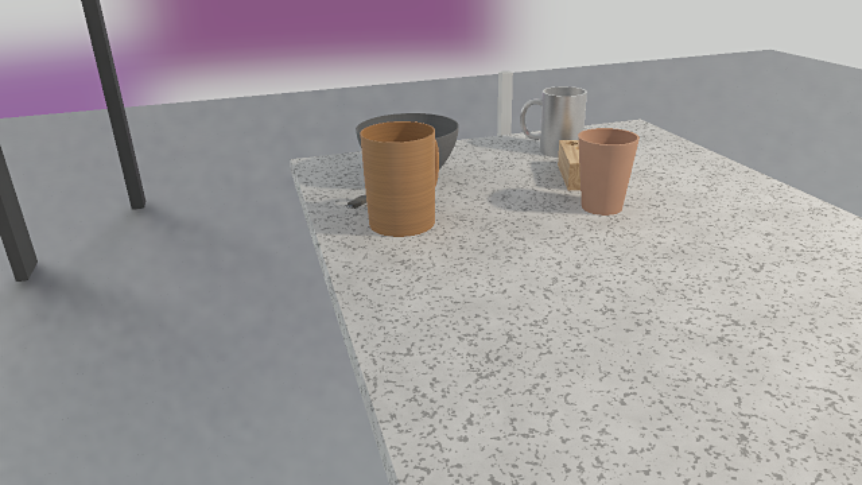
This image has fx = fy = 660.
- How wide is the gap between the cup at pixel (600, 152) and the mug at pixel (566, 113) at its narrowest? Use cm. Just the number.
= 17.8
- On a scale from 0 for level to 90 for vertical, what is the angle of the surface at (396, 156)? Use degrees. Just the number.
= 89
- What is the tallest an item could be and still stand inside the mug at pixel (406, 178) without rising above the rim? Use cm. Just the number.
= 12.5
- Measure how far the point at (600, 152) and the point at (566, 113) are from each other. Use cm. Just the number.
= 25.2
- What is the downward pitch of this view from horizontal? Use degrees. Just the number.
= 26
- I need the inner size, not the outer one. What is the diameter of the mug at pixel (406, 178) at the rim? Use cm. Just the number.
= 9.2
